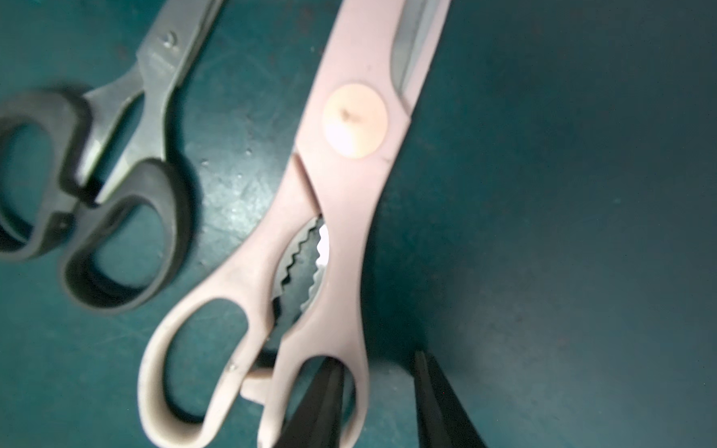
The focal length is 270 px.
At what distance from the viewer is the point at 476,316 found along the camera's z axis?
93mm

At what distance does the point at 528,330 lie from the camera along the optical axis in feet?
0.308

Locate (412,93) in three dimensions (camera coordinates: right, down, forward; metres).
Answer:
(0.015, -0.033, 0.072)

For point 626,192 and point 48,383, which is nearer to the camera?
point 626,192

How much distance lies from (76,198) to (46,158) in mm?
16

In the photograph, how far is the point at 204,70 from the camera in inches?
2.92

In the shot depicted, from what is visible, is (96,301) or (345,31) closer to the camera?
(345,31)

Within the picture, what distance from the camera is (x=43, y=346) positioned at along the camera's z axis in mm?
98

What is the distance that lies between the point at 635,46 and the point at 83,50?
0.149m

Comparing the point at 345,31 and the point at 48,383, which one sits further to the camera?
the point at 48,383

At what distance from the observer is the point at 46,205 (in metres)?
0.077

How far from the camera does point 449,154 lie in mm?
79

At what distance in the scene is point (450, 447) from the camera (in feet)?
0.191

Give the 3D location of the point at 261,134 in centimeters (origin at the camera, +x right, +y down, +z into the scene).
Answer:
(-2.8, -2.4, 7.9)

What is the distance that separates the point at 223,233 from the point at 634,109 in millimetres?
126

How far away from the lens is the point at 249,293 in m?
0.085

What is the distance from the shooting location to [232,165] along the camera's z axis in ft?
0.265

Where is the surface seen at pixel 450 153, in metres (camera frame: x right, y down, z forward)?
(0.027, -0.019, 0.079)

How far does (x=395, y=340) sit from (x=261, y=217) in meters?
0.060

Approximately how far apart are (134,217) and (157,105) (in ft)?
0.109

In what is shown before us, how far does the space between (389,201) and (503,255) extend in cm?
4.1
